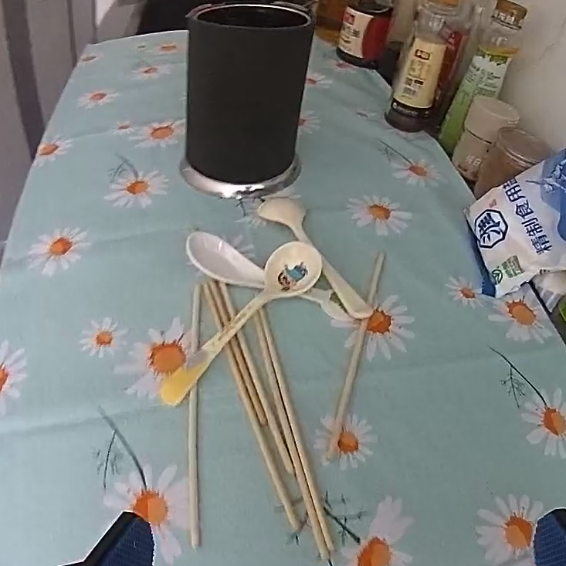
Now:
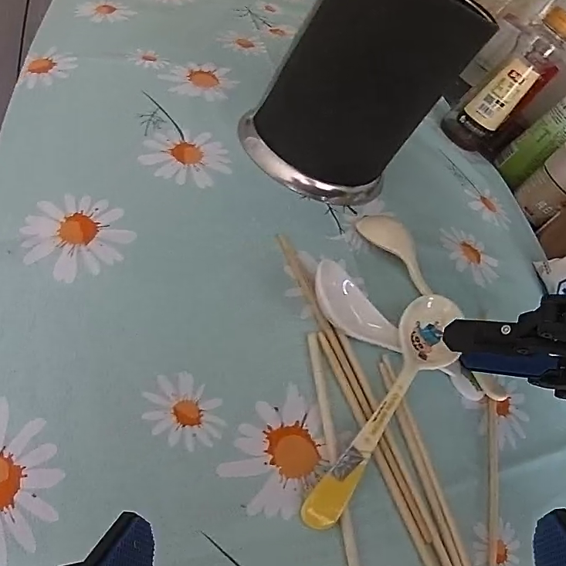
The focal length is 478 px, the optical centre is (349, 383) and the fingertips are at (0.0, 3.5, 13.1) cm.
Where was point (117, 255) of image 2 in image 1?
[78, 256]
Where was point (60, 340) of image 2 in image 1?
[41, 307]
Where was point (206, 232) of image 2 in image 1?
[140, 234]
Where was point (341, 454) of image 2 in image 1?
[195, 356]
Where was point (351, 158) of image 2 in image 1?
[249, 161]
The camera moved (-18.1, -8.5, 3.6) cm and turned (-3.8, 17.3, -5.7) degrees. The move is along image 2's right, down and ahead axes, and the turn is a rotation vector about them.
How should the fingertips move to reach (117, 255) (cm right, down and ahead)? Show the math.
Same point in image 1: (78, 256)
Lens distortion: too large to triangulate
Depth ~ 21.8 cm
Right of the camera ~ -11.9 cm
Down from the camera ~ -6.6 cm
From the fingertips = (right, down, depth) - fingertips = (-11.9, -6.6, 21.8) - (0.0, 3.5, 13.1) = (-11.9, -10.1, 8.7) cm
Between the fingers? no
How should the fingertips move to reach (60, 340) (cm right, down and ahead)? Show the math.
Same point in image 1: (41, 307)
Lens distortion: too large to triangulate
Depth ~ 18.6 cm
Right of the camera ~ -13.0 cm
Down from the camera ~ -1.9 cm
From the fingertips = (right, down, depth) - fingertips = (-13.0, -1.9, 18.6) - (0.0, 3.5, 13.1) = (-13.0, -5.4, 5.5) cm
Between the fingers? no
